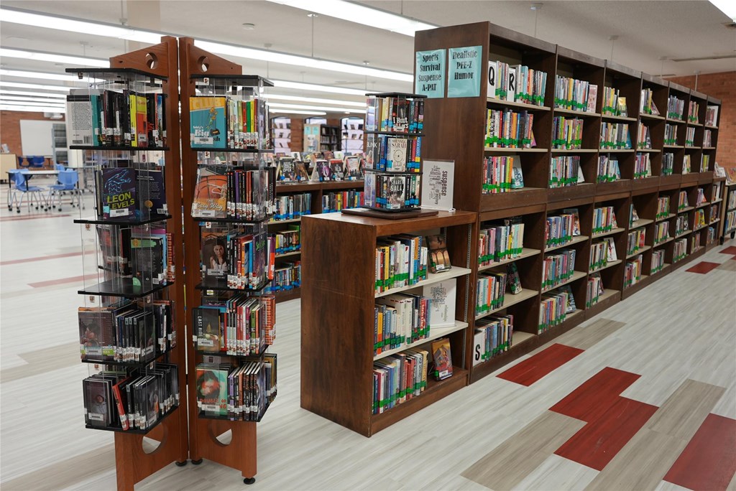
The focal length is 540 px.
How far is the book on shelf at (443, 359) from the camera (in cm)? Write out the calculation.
Edge pixels: (440, 339), (443, 379)
True size ≈ 29.8 cm
Size in the image = √((443 − 440)² + (379 − 339)²) = 40 px
Depth = focal length × true size ÷ size in the image = 540 × 29.8 ÷ 40 = 402.3 cm
